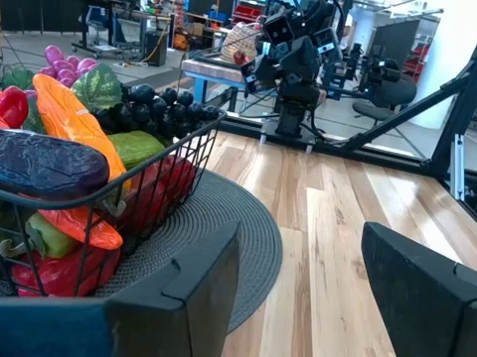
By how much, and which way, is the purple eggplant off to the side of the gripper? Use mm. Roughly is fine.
Left by 147 millimeters

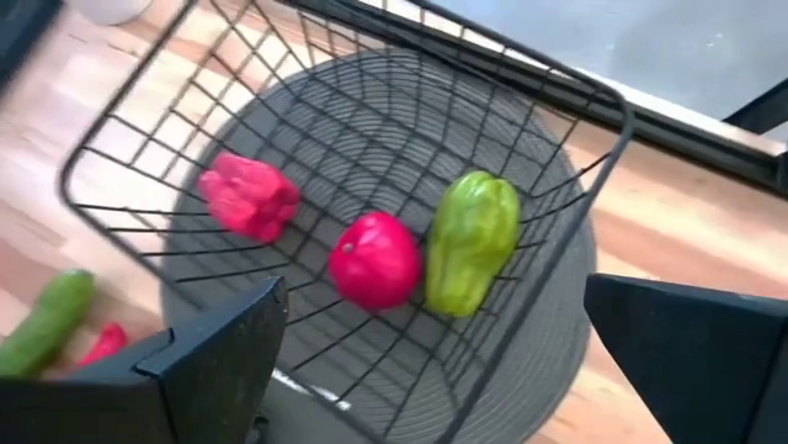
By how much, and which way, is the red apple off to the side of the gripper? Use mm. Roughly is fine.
Left by 30 millimeters

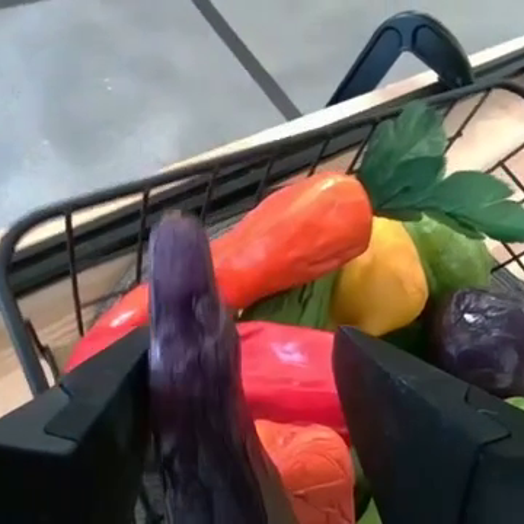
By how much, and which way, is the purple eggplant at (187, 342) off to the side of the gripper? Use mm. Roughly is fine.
Left by 15 millimeters

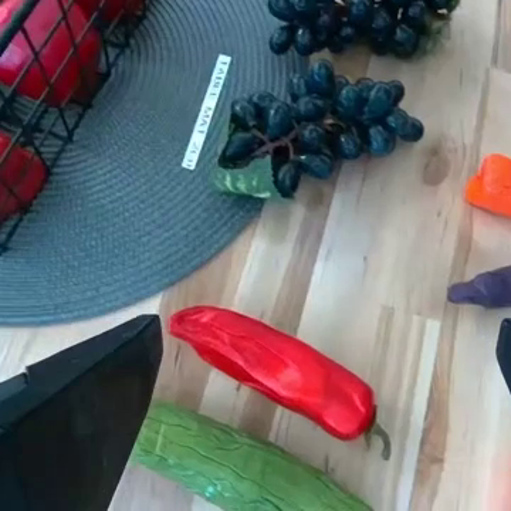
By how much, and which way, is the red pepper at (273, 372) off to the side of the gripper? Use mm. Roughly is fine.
Left by 24 millimeters

